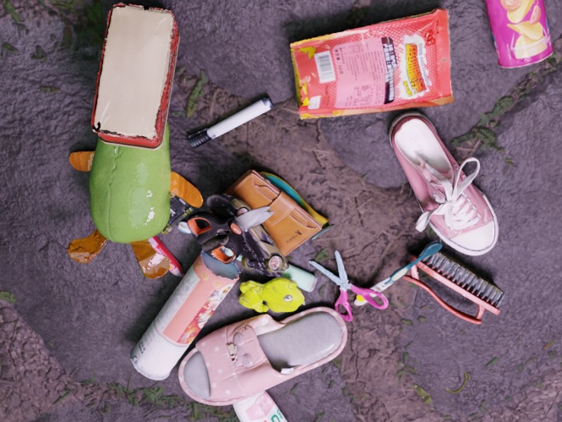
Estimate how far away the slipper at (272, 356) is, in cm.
117.8
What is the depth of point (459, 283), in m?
1.102
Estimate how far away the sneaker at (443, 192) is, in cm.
105.9
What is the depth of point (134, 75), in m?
0.932
